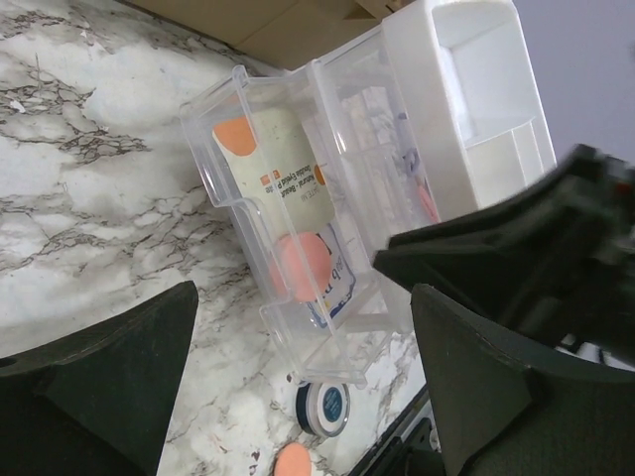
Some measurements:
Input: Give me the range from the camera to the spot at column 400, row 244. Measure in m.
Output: 0.241 meters
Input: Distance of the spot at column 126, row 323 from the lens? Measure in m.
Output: 0.101 meters
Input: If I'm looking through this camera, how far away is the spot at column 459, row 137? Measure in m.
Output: 0.248 meters
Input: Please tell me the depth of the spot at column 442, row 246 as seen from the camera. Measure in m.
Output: 0.205 meters
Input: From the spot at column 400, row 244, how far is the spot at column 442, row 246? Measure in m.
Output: 0.039 meters
